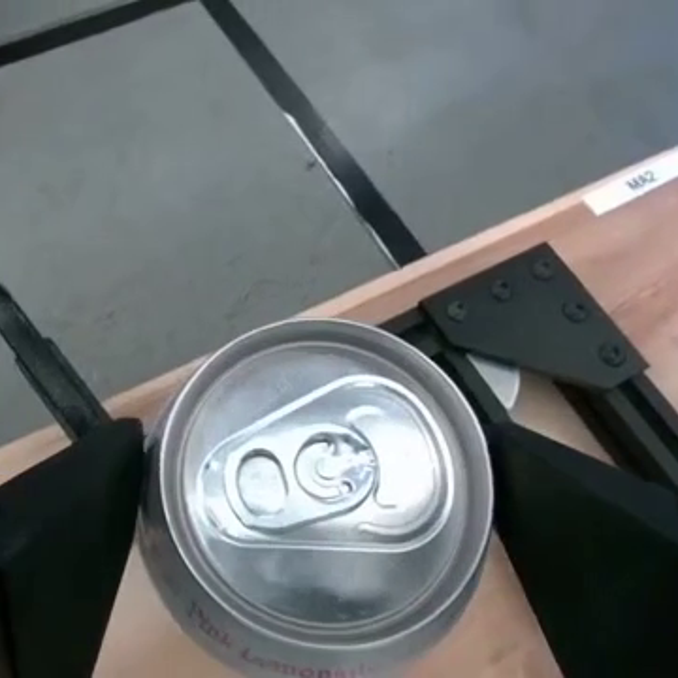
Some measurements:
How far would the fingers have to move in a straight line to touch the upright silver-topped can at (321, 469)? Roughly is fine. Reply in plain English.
The distance from the fingertips to the upright silver-topped can at (321, 469) is 1cm.

